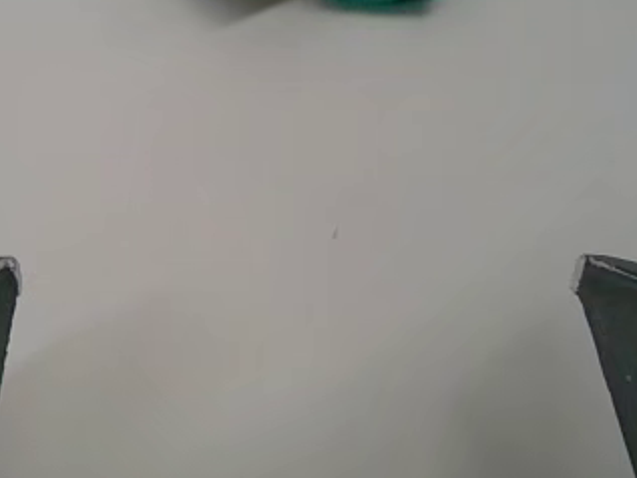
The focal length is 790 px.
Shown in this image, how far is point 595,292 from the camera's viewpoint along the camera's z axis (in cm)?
9.8

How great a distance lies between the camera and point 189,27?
198 mm

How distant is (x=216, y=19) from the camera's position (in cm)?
20.1

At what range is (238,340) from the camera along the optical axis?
13.3 centimetres
